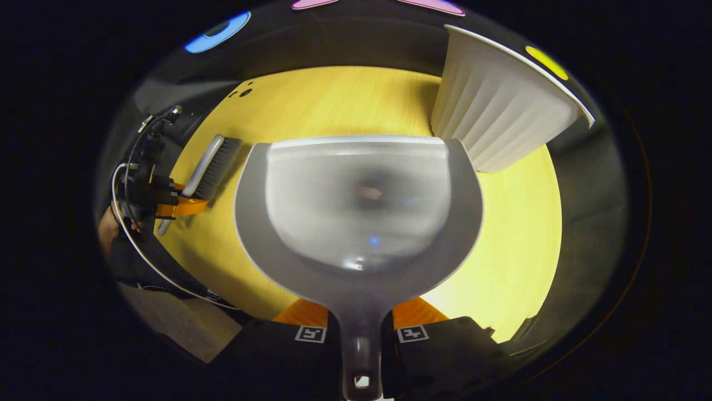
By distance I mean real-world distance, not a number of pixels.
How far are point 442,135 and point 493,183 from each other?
130mm

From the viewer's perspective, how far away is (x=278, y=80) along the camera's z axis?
38.9cm

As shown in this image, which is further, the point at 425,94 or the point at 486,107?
the point at 425,94

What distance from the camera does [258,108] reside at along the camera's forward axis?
0.348 meters

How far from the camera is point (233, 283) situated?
0.224 metres

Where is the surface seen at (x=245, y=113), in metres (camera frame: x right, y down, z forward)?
(-0.304, -0.282, 0.350)

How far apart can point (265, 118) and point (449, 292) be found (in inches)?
20.59

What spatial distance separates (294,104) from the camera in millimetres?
338

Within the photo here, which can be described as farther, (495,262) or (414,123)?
(414,123)

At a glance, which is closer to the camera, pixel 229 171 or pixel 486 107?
pixel 486 107

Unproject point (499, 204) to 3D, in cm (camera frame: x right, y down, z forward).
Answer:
(23.7, 0.0, 22.8)

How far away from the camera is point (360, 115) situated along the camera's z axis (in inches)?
12.08

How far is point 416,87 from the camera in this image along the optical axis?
1.101ft

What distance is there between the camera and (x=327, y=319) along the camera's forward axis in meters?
0.081

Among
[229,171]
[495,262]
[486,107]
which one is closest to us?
[486,107]

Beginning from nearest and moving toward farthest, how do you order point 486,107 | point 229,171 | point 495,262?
point 486,107
point 495,262
point 229,171

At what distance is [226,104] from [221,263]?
574mm

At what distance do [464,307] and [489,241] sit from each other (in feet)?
0.389

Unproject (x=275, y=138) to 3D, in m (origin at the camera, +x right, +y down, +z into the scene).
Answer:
(-0.165, -0.150, 0.308)

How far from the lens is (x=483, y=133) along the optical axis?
164 mm

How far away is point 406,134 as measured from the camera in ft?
0.944

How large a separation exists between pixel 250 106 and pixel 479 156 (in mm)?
554

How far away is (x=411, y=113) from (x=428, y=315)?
0.366 meters
